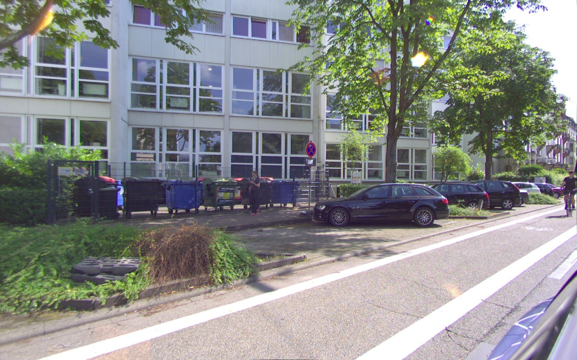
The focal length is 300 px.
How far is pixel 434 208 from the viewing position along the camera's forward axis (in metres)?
10.0

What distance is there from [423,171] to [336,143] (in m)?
9.09

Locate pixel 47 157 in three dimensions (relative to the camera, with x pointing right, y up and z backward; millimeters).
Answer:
(-7540, 598, -9508)

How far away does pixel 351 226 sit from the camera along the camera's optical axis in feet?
32.5

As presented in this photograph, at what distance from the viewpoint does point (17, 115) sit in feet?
45.4

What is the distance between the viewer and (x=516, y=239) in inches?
298

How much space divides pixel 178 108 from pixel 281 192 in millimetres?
7907

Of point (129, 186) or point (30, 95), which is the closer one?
point (129, 186)

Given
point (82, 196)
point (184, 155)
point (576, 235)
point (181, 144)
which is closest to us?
point (576, 235)

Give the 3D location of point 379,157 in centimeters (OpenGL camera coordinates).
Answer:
(794, 151, -2493)

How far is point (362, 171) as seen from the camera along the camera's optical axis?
2369cm

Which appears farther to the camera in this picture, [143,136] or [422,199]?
[143,136]

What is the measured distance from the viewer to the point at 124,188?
10.0 m

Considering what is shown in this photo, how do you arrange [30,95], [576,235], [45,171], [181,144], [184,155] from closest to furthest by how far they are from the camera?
[576,235], [45,171], [30,95], [184,155], [181,144]

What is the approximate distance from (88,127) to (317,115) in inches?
540

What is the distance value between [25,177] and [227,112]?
10183 millimetres

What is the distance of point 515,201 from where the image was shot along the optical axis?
15.9m

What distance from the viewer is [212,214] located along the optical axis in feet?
39.3

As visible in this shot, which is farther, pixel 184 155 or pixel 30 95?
pixel 184 155

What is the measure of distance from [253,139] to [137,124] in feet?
21.1

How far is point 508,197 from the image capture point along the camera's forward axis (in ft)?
53.3

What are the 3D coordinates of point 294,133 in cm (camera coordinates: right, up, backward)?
(60, 259, -1851)

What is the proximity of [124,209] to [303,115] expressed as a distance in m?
12.1
